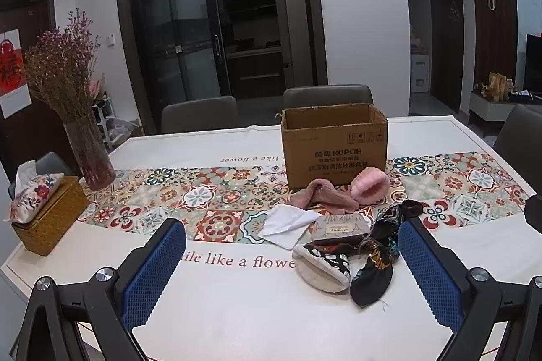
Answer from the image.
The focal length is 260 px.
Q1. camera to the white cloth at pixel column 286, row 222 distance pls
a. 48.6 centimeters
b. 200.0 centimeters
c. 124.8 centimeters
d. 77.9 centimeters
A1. a

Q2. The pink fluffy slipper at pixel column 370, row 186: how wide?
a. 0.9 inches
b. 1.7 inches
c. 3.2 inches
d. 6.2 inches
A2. c

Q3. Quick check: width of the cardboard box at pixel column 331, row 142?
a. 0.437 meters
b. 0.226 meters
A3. b

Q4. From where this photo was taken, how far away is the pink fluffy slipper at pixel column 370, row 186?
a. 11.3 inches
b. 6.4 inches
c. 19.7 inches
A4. c

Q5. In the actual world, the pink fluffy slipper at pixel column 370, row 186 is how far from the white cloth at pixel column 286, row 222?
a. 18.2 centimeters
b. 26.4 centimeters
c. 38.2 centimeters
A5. a

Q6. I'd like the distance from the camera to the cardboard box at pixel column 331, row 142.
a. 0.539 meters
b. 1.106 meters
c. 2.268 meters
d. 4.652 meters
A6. a

